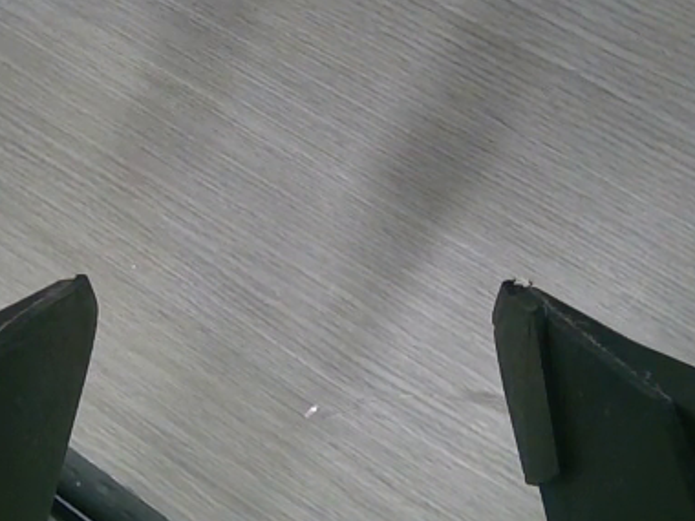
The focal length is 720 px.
[request] Which one is closer to the lens, the surface at column 130, row 138 or the surface at column 661, row 2, in this image?
[reply] the surface at column 661, row 2
[request] Which one is closer to the lens, the surface at column 427, row 483 or the surface at column 622, row 8, in this image?
[reply] the surface at column 622, row 8
[request] Which one is closer to the lens, the surface at column 8, row 445 or the surface at column 659, row 322, in this image?
[reply] the surface at column 8, row 445
[request] Estimate the camera's range to the surface at column 560, row 130. Give it in cm.
[reply] about 29.5 cm
[request] What distance is there between the surface at column 661, row 2 and the surface at column 427, row 483 (cm)?
[reply] about 22.7 cm
